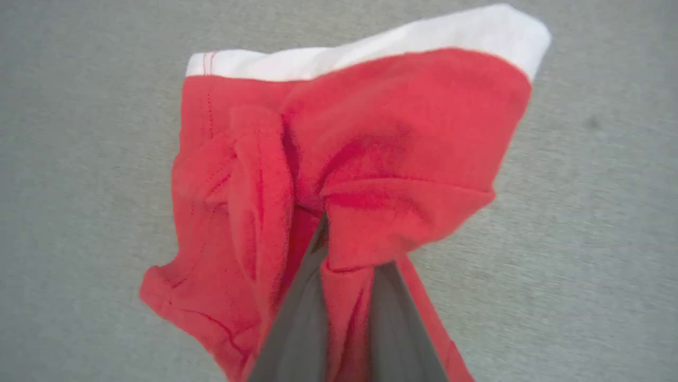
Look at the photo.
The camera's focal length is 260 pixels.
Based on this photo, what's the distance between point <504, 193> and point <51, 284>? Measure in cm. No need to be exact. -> 31 centimeters
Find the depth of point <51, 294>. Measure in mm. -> 174 millimeters
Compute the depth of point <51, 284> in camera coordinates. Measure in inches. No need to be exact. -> 7 inches
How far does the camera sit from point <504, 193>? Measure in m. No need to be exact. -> 0.15 meters
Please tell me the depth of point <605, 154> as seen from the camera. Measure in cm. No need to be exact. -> 15 centimeters
